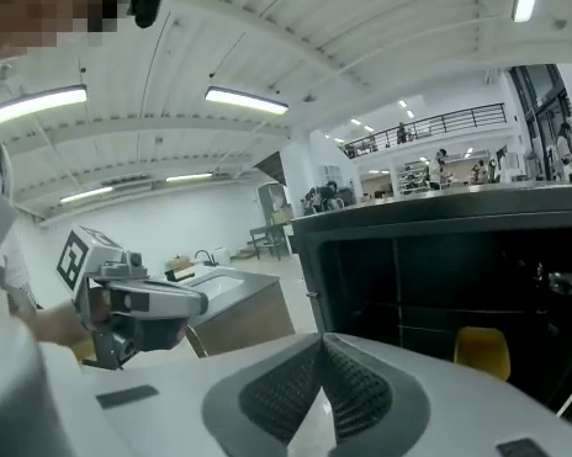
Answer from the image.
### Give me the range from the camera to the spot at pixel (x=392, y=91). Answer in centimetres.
241.6

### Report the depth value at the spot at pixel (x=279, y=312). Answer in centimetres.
96.1

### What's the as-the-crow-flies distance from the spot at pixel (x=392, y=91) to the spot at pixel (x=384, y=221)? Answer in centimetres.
361.9

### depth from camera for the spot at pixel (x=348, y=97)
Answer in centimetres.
284.0

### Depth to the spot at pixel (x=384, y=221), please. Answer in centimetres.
15.8

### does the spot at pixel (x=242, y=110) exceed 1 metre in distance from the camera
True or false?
True

